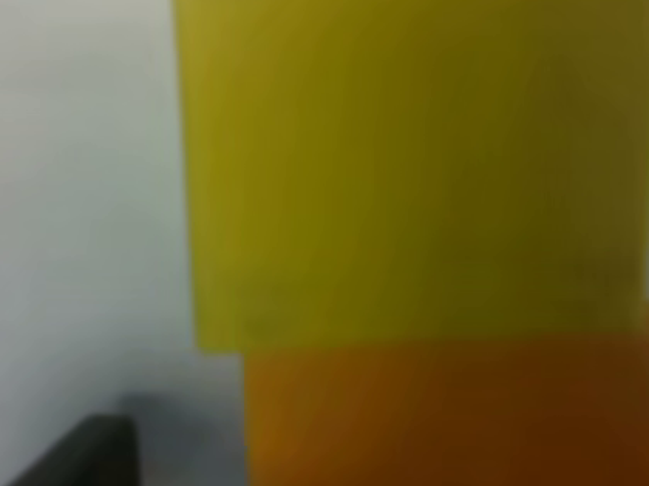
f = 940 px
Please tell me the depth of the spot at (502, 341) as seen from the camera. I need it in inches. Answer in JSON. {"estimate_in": 3.4}
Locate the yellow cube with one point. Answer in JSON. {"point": [421, 99]}
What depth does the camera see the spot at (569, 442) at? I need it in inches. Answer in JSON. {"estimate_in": 3.6}
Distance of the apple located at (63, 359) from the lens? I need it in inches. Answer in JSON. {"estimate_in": null}
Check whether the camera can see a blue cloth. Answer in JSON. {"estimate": false}
